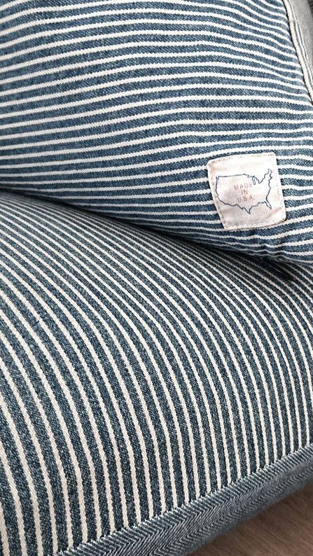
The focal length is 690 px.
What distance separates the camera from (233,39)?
1.46 ft

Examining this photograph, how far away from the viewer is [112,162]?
45 centimetres

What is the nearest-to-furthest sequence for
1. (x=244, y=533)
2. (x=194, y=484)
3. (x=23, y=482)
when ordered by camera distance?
(x=23, y=482)
(x=194, y=484)
(x=244, y=533)

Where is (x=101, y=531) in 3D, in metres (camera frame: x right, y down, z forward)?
(-0.03, 0.13, 0.35)

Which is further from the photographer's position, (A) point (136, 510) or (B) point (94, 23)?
(B) point (94, 23)

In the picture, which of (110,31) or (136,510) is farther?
(110,31)

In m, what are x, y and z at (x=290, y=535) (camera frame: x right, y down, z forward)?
(0.11, 0.21, 0.55)

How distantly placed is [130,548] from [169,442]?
59mm

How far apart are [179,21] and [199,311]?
0.18m

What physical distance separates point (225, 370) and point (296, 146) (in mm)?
147

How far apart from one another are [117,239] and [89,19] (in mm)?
138

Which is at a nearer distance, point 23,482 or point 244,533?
point 23,482

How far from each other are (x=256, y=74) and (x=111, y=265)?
152 millimetres

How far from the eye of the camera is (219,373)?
397 millimetres

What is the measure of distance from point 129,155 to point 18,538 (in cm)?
24

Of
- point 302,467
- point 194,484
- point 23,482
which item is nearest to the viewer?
point 23,482

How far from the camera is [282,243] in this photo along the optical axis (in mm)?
427

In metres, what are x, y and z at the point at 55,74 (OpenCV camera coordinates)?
(-0.06, -0.13, 0.45)

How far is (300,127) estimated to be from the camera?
44 centimetres

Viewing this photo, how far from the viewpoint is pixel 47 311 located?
1.20ft

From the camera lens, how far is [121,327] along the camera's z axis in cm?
38

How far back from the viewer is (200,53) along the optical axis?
432 mm

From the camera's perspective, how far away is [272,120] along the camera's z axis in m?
0.43
